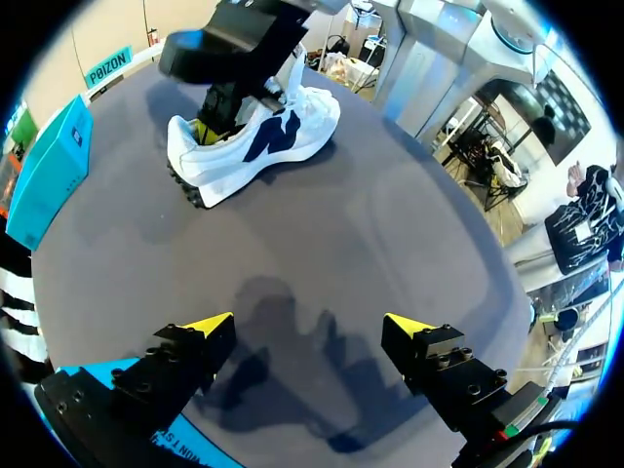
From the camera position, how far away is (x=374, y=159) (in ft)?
1.096

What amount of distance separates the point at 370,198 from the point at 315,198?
0.087 metres

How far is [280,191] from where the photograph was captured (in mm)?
280

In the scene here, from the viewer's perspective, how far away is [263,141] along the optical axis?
231mm

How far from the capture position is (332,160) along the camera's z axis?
31.6cm

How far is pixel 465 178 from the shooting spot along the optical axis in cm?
158.3

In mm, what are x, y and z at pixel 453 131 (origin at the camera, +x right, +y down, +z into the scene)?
(1252, -940, 1290)

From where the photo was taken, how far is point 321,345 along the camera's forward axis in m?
0.217

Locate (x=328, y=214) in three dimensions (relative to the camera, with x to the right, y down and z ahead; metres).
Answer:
(0.024, -0.032, 0.278)

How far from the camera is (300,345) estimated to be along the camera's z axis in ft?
0.701

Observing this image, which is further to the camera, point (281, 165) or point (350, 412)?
point (281, 165)

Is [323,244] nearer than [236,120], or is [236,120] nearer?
[236,120]

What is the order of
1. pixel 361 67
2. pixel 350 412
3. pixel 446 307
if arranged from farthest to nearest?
pixel 361 67 → pixel 446 307 → pixel 350 412

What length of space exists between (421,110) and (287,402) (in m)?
0.879

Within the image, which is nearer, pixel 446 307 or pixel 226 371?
pixel 226 371

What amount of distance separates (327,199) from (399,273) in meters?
0.145

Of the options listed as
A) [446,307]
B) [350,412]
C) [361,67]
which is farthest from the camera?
[361,67]

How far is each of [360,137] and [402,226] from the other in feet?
0.615

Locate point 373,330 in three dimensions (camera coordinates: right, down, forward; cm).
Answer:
(8.0, 11.4, 23.2)

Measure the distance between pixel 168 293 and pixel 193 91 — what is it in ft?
1.556

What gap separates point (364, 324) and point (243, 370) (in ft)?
0.511

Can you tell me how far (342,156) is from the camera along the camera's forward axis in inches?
12.71

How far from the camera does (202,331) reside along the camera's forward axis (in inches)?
3.13
